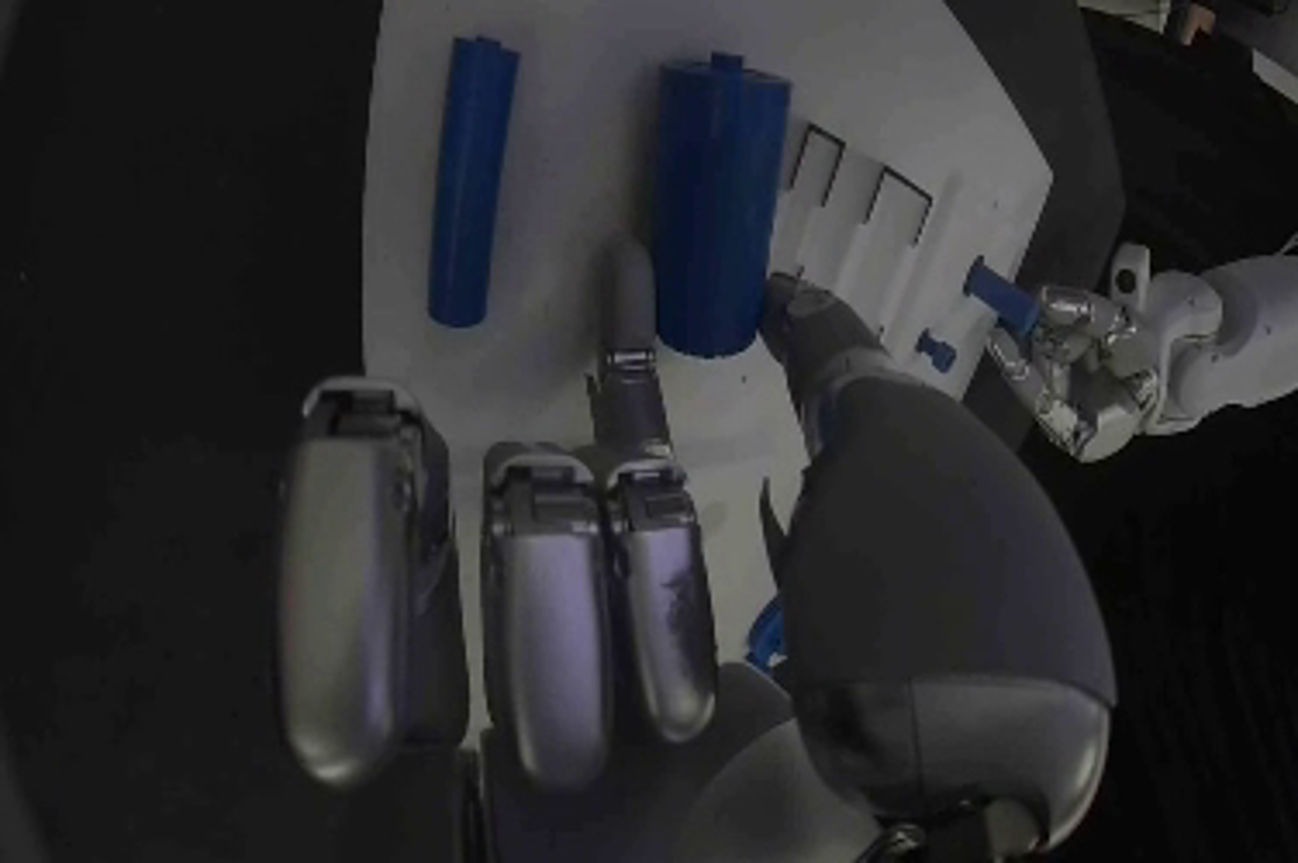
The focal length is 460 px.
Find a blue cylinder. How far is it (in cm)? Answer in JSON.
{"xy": [719, 150], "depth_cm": 10.0}
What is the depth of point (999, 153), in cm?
21.5
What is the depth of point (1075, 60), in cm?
23.4
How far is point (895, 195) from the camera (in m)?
0.16
